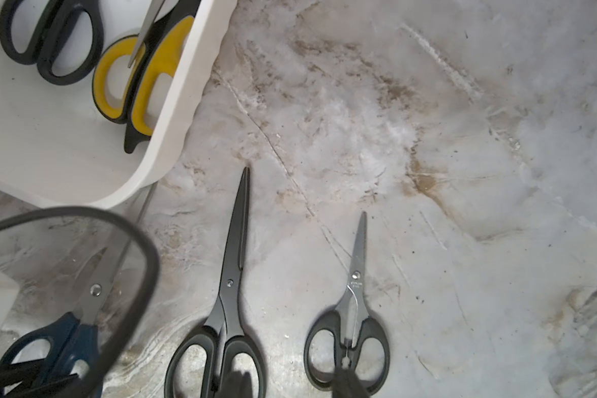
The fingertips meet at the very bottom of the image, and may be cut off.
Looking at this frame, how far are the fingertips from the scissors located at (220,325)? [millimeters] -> About 161 mm
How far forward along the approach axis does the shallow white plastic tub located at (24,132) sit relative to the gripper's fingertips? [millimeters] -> About 176 mm
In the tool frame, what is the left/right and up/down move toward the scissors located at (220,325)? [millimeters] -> 53 mm left, 99 mm down
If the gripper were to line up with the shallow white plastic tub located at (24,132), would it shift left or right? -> Left
